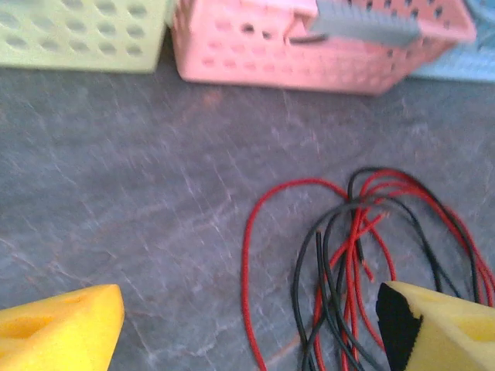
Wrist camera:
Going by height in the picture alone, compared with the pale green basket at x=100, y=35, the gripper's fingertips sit lower.
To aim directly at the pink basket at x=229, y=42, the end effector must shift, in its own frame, up.
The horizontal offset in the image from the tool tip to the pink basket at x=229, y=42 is 1.2 cm left.
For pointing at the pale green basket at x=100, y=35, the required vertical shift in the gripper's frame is up.
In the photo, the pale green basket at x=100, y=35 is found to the left of the gripper.
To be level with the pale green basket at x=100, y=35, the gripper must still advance 11.3 cm.
